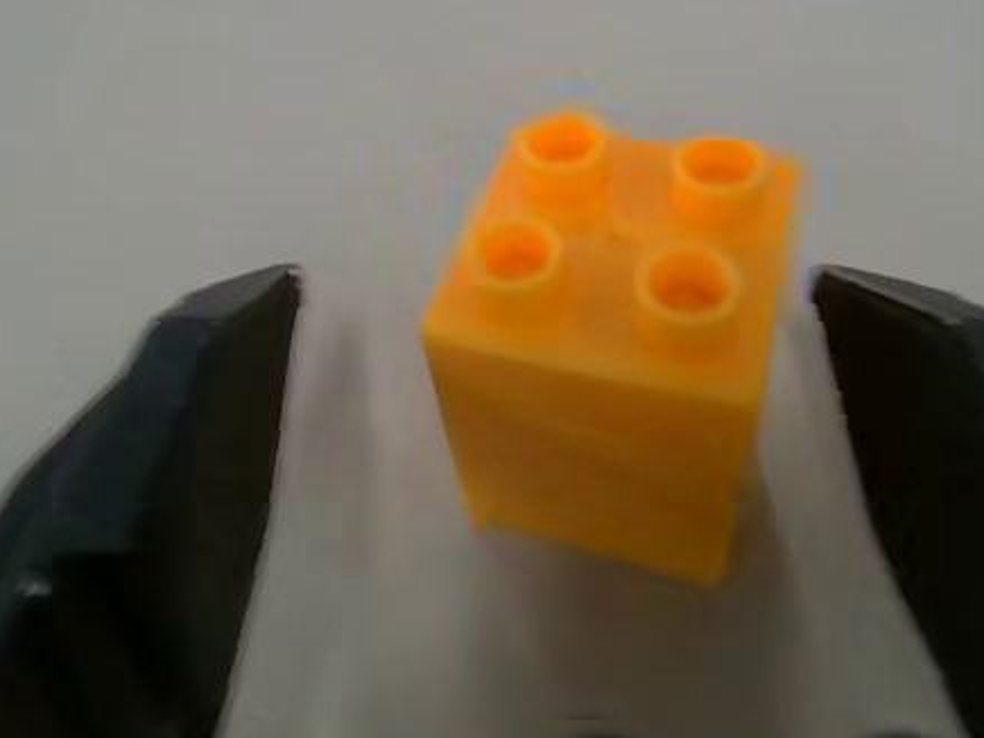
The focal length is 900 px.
What's the biggest dimension of the orange-yellow cube? 4.6 cm
Judging by the image, how wide do you think the orange-yellow cube is? 3.2 cm
Please report the distance between the lens and the orange-yellow cube. 8.5 cm
